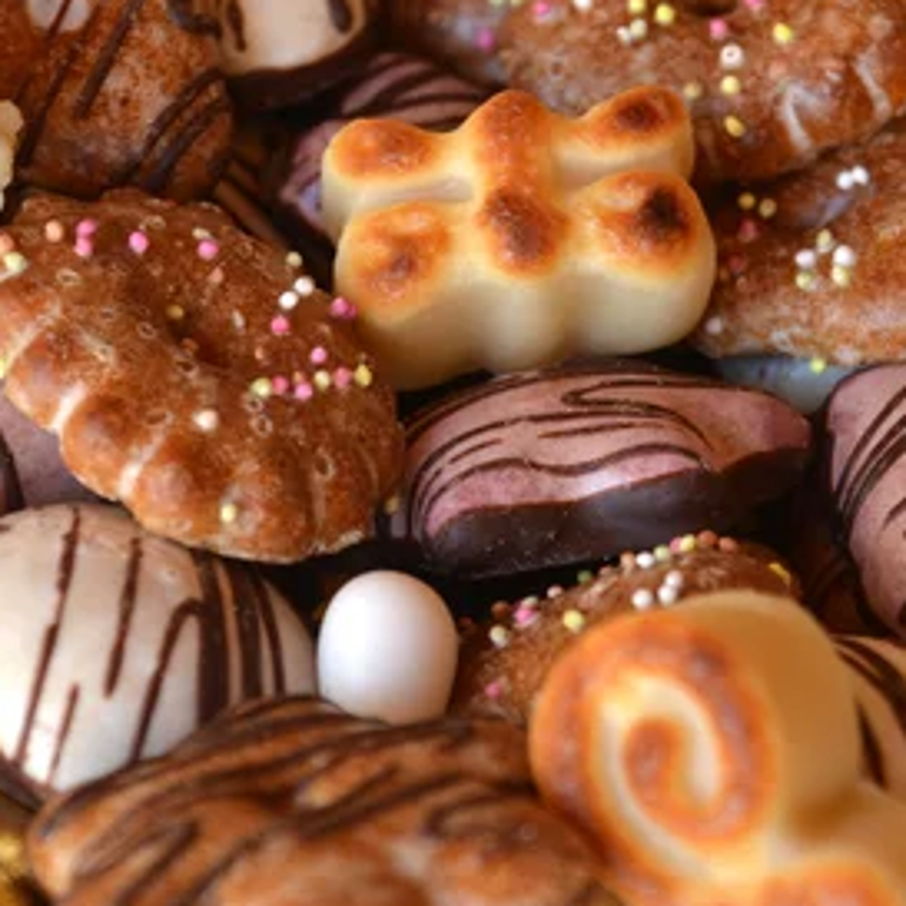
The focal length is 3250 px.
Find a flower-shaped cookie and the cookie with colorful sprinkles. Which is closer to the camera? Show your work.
Flower-shaped cookie: at (297, 864), depth ≈ 28.8 cm
Cookie with colorful sprinkles: at (187, 373), depth ≈ 32.9 cm
Compare the depths: 28.8 < 32.9
Answer: flower-shaped cookie
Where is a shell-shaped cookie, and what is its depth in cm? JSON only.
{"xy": [91, 645], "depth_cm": 31.6}
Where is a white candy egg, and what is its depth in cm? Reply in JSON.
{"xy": [386, 648], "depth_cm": 32.5}
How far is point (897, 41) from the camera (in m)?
0.363
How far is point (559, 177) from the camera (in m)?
0.352
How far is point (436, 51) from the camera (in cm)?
39.3
